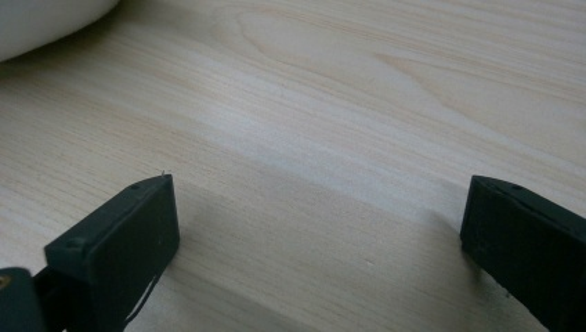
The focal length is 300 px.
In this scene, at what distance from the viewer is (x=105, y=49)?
0.138 meters

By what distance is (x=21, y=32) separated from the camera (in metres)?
0.116

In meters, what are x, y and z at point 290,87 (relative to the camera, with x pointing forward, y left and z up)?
(0.127, 0.001, 0.033)

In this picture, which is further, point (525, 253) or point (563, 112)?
point (563, 112)

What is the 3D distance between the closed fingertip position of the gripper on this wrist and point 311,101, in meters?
0.035

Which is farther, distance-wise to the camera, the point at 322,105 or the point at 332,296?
the point at 322,105

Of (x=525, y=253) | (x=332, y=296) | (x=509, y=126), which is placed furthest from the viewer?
(x=509, y=126)

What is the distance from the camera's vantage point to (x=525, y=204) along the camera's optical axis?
6.6 cm

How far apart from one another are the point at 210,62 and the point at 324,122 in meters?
0.059

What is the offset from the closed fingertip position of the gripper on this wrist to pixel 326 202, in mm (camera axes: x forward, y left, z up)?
(-9, -3, -6)

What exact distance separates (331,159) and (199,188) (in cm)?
4.8

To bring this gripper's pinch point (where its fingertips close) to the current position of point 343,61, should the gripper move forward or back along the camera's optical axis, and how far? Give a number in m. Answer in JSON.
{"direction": "forward", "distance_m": 0.021}

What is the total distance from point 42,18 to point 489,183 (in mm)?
166

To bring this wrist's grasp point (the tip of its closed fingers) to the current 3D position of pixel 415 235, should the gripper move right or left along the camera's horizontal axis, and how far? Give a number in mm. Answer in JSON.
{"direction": "right", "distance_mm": 31}

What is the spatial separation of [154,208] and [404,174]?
0.082 m

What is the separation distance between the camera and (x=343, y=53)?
136mm

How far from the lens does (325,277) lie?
0.092 m

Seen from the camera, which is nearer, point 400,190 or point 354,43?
point 400,190

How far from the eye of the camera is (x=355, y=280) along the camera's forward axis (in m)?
0.092

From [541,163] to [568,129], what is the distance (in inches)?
0.88

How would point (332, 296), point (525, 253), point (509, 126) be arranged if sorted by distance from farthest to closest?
point (509, 126) > point (332, 296) > point (525, 253)

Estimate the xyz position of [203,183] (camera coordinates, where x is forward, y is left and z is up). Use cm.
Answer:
(10.7, 3.1, -0.6)

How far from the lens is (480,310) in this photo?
0.088 metres

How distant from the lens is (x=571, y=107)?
12.1 cm

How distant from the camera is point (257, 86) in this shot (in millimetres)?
127

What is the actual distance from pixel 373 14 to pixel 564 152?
100 millimetres

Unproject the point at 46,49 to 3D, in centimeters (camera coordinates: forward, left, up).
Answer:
(13.9, 11.4, 5.4)
